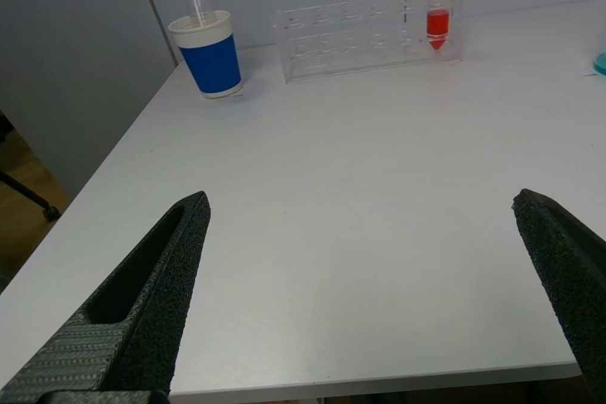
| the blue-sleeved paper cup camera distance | 47.6 cm. |
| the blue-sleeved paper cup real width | 6.5 cm. |
